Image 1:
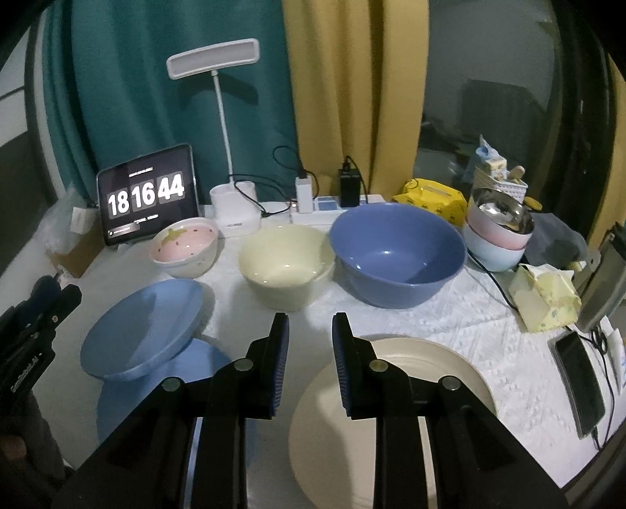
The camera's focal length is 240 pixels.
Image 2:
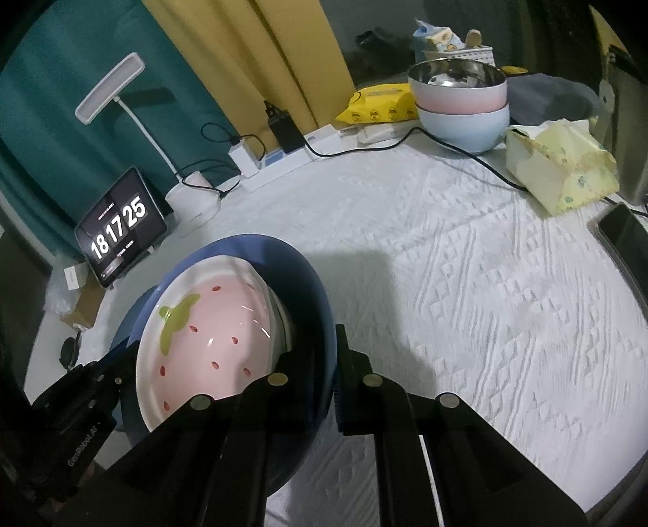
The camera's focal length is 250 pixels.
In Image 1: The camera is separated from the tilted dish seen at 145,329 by 253 millimetres.
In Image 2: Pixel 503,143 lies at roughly 220 millimetres from the camera.
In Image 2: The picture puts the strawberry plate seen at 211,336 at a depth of 168 millimetres.
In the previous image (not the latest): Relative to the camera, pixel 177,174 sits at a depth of 424 millimetres.
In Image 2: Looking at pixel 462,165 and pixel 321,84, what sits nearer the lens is pixel 462,165.
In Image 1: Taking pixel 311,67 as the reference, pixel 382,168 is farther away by 129 millimetres.
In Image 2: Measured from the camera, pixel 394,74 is 527 millimetres away.
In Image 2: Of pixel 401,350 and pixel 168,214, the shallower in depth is pixel 401,350.
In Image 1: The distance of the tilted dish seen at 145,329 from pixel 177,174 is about 320 millimetres.
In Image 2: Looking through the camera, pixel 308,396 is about 76 millimetres away.
